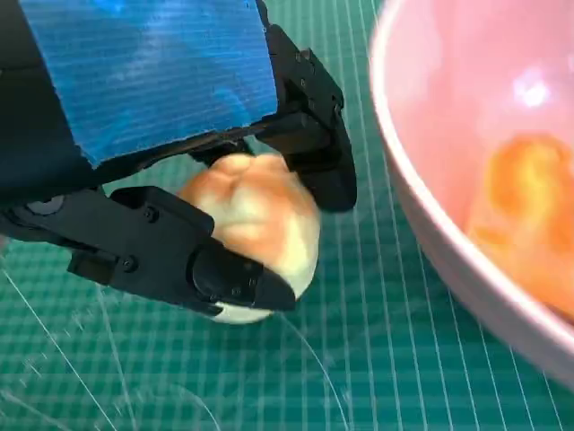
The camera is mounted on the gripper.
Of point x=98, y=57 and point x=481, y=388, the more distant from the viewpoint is point x=481, y=388.
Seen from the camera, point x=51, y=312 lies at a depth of 0.196 meters.
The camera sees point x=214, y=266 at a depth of 0.094 meters.
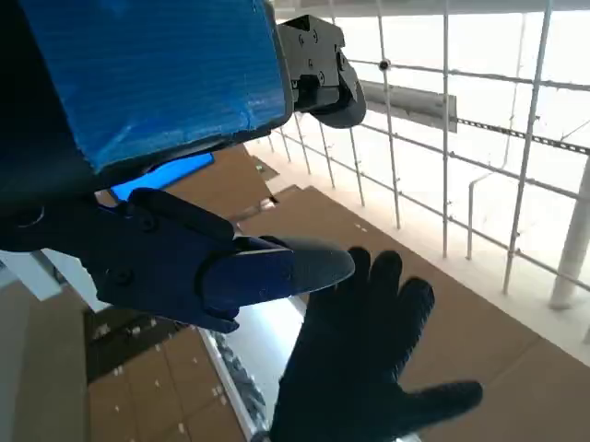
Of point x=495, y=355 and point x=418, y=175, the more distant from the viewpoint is point x=418, y=175.
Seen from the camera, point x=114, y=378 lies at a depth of 2.402 meters.
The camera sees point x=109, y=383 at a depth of 2.381 meters.
